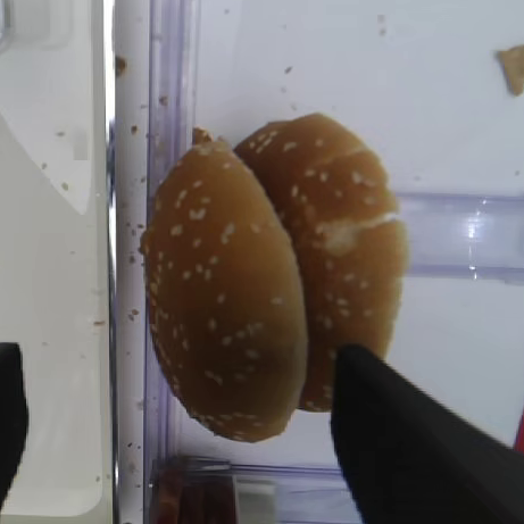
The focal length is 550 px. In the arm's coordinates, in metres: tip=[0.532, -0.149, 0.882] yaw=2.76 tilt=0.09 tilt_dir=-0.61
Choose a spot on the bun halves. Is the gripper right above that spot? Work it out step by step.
Bun halves: pixel (279, 274)
Going straight down, the gripper lands at: (186, 333)
Gap right in the picture ≈ 0.022 m
Gap up in the picture ≈ 0.018 m
Picture right, in the arm's axes = (cos(yaw), sin(yaw)) = (cos(2.76), sin(2.76)) = (-0.928, 0.372)
Picture up, in the arm's axes = (-sin(yaw), cos(yaw)) = (-0.372, -0.928)
Move = gap right × picture right + gap up × picture up = 0.022 × (-0.928, 0.372) + 0.018 × (-0.372, -0.928) = (-0.027, -0.009) m
Goal = tip + move = (0.532, -0.149) + (-0.027, -0.009) = (0.505, -0.158) m
Length of the move = √((-0.027)² + (-0.009)²) = 0.028 m
Lined up (within 0.02 m)? 0.028 ≥ 0.02, so no
